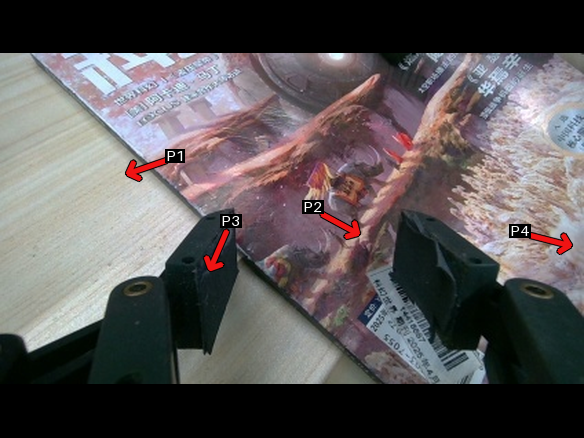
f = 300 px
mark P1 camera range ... 12.7 centimetres
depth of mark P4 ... 12.5 centimetres
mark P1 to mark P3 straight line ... 8.1 centimetres
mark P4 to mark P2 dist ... 9.3 centimetres
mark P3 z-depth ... 7.1 centimetres
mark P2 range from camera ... 11.6 centimetres
